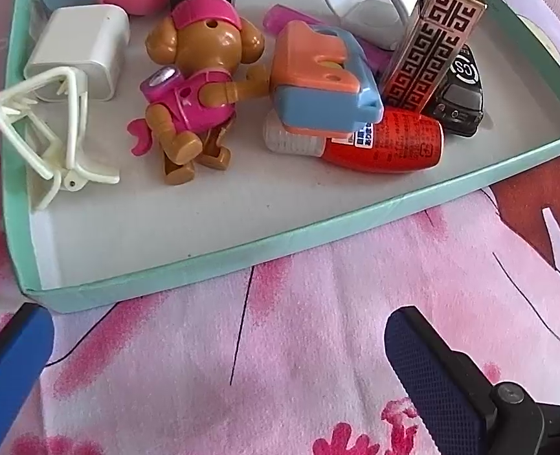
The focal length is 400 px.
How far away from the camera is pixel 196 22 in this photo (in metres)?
0.140

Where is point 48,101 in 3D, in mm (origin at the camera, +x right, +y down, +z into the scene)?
(-106, -58, 155)

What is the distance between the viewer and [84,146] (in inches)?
5.98

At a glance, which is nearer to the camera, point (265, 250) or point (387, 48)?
point (265, 250)

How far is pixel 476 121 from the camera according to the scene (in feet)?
0.565

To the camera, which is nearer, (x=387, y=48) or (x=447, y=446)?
(x=447, y=446)

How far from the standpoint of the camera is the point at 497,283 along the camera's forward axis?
0.158 metres

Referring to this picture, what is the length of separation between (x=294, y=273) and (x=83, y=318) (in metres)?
0.079

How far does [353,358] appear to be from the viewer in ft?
0.454

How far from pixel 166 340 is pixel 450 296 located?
11.2 cm

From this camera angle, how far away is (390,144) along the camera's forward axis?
154 mm

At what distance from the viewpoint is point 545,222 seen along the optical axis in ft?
0.579

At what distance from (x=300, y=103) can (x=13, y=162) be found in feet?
0.351

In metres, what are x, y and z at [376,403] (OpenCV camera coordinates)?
(0.036, 0.063, 0.132)

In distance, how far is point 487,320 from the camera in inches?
5.96

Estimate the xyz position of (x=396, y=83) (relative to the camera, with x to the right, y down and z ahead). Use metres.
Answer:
(0.050, -0.058, 0.153)

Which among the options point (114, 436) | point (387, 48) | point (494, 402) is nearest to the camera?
point (494, 402)

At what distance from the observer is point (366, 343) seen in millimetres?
141

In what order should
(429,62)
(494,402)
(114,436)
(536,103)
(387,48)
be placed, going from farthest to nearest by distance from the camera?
(536,103)
(387,48)
(429,62)
(114,436)
(494,402)

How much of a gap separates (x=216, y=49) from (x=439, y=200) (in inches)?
4.25

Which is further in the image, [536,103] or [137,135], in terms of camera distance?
[536,103]

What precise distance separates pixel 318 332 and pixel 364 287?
0.080ft

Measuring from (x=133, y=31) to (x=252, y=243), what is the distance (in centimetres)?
14.2
